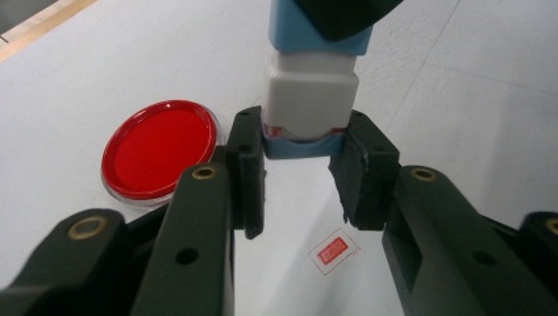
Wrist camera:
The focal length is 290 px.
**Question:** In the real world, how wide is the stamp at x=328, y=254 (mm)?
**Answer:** Roughly 13 mm.

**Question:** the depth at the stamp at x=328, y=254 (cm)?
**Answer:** Roughly 14.2 cm from the viewpoint.

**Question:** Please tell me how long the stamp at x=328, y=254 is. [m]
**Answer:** Approximately 0.022 m.

